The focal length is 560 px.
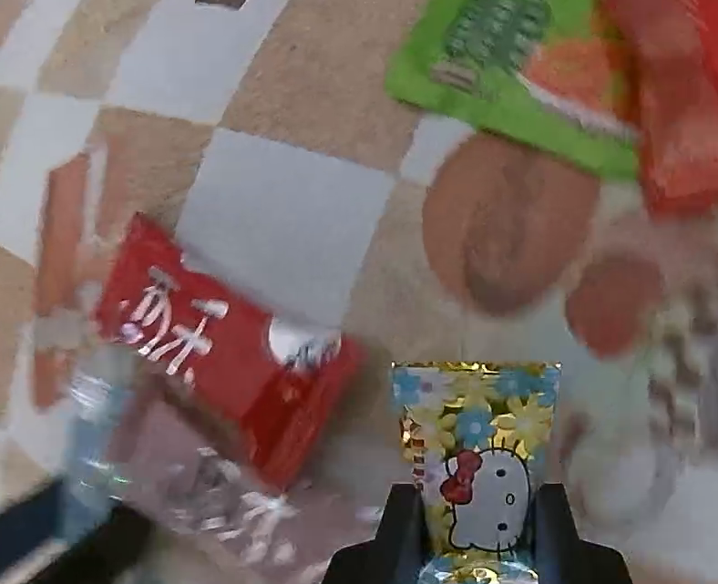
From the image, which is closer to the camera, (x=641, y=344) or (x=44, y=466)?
(x=641, y=344)

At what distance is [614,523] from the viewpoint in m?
0.11

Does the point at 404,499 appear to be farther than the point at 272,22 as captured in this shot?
No

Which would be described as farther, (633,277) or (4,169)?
(4,169)

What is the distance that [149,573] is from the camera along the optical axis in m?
0.15

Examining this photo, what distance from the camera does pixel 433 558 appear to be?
10.9cm

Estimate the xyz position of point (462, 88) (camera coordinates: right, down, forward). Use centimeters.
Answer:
(2.5, -5.3, 13.8)

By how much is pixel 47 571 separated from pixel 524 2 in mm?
189

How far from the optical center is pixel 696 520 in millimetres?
103

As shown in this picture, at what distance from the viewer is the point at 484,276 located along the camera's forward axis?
129 millimetres

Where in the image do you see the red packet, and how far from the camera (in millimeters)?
(225,344), 144 millimeters

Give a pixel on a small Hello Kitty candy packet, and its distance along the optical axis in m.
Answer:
[476,463], 0.110 m

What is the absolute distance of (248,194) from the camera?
152mm

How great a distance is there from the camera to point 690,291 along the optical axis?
113mm

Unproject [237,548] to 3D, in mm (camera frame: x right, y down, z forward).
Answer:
(-35, 67, 138)

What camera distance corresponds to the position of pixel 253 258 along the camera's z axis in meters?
0.15

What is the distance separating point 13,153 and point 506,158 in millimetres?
197

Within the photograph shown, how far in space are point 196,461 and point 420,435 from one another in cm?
6.8
